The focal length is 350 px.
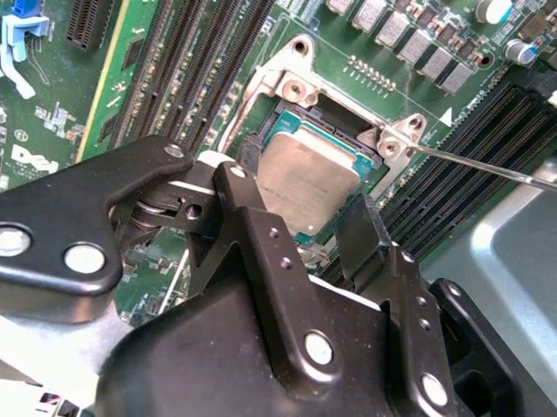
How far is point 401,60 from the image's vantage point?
12.6 centimetres

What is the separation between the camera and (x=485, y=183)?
153mm

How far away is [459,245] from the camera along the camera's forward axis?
17.4 centimetres

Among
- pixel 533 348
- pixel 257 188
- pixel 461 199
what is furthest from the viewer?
pixel 461 199

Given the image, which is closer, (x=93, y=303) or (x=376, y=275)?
(x=93, y=303)

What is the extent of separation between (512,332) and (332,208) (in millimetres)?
86

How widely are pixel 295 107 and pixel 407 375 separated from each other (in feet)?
0.32

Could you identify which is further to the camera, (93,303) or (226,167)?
(226,167)

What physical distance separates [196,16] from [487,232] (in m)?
0.16

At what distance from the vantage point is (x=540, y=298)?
13.5 centimetres

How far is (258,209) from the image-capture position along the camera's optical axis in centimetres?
9.0

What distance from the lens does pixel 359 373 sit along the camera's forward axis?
0.07m

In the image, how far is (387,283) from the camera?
0.341ft

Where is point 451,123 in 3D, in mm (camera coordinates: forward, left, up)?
(140, -71, 34)

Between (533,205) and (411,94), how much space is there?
0.08 metres

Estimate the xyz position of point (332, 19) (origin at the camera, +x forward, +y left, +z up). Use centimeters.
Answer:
(11.8, -1.9, 6.5)

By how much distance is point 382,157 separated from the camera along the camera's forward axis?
5.76 inches

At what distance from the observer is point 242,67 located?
0.13m

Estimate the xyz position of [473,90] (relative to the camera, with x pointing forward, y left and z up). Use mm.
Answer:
(132, -76, 45)

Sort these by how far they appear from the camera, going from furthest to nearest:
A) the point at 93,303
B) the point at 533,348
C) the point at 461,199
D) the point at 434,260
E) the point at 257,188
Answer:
the point at 434,260 > the point at 461,199 > the point at 533,348 > the point at 257,188 > the point at 93,303

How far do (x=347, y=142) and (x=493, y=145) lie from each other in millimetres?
61
